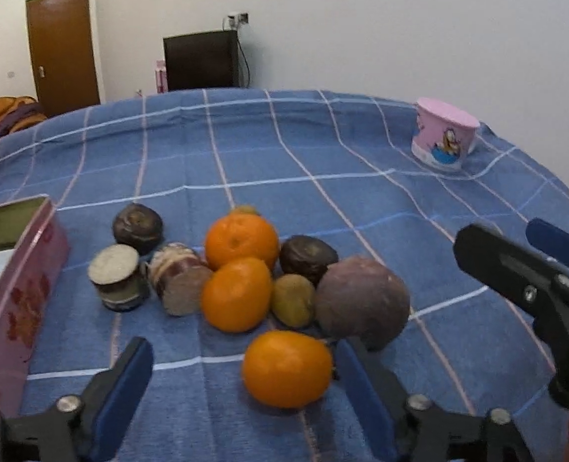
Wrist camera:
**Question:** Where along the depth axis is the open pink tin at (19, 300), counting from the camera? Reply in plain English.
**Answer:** The open pink tin at (19, 300) appears at a camera distance of 4.7 in.

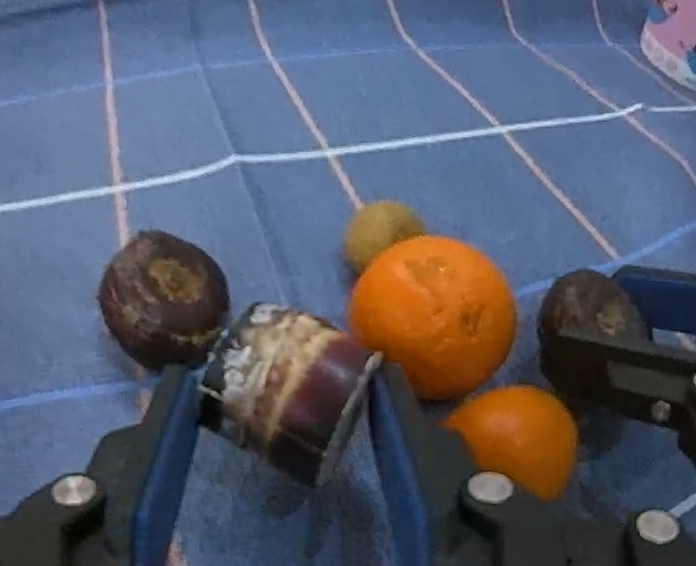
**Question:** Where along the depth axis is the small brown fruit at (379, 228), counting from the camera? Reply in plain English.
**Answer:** The small brown fruit at (379, 228) appears at a camera distance of 6.9 in.

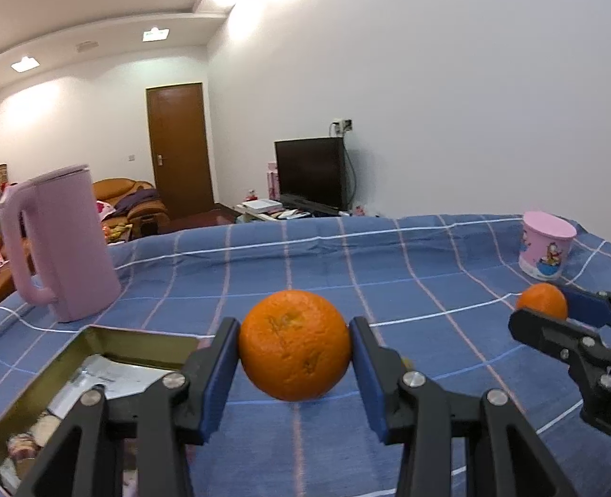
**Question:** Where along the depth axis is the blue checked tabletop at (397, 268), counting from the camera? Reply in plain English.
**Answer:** The blue checked tabletop at (397, 268) appears at a camera distance of 16.1 in.

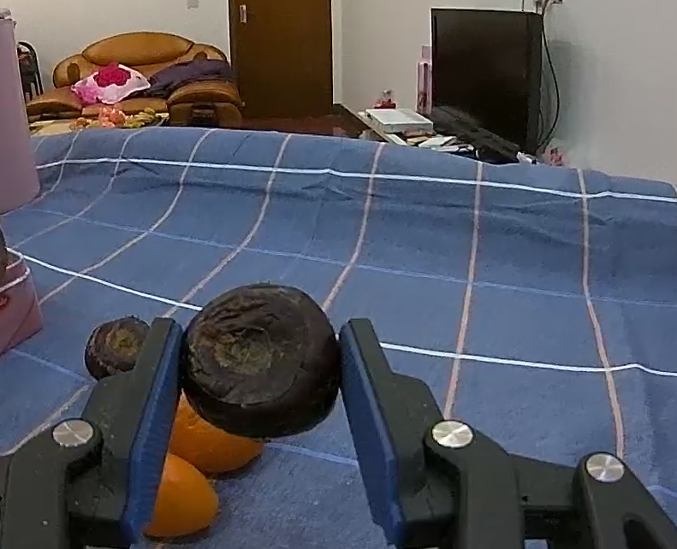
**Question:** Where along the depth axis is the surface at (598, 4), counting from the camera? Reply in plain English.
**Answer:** The surface at (598, 4) appears at a camera distance of 49.1 in.

